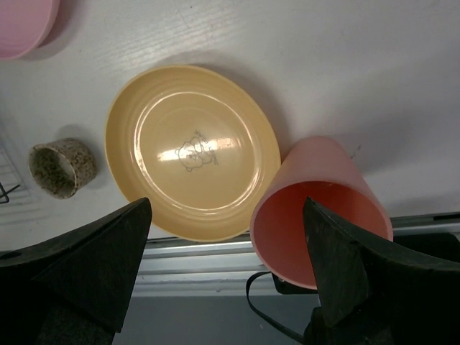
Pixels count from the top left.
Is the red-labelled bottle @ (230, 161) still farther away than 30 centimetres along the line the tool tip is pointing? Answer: not in this picture
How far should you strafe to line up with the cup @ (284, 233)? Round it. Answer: 4 centimetres right
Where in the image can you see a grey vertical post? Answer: no grey vertical post visible
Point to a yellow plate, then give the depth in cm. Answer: (191, 151), 32 centimetres
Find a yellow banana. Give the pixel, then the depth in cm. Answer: yellow banana not visible
